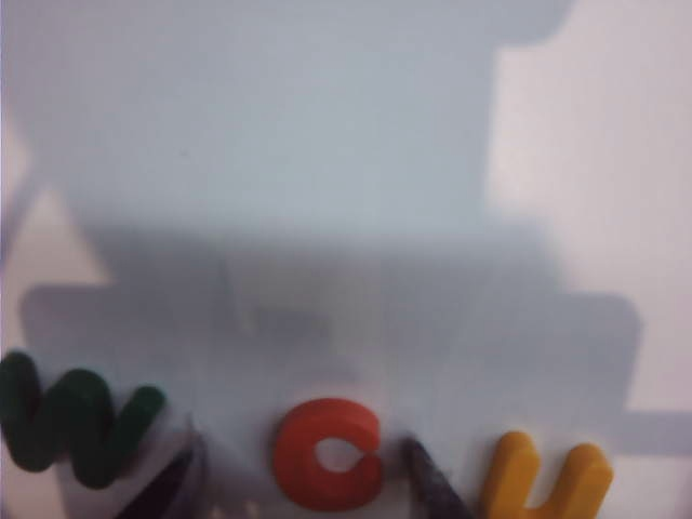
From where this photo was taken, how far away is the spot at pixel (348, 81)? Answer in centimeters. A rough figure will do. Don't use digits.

eight centimetres

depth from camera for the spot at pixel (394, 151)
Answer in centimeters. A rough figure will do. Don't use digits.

eight centimetres

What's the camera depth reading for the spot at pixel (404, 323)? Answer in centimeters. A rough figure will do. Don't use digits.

nine centimetres

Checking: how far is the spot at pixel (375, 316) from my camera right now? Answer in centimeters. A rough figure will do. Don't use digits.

nine centimetres

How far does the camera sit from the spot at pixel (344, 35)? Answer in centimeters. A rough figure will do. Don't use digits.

eight centimetres

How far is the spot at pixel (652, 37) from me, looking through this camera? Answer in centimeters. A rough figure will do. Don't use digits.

eight centimetres

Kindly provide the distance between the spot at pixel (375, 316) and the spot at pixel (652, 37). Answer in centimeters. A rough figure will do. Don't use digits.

six centimetres

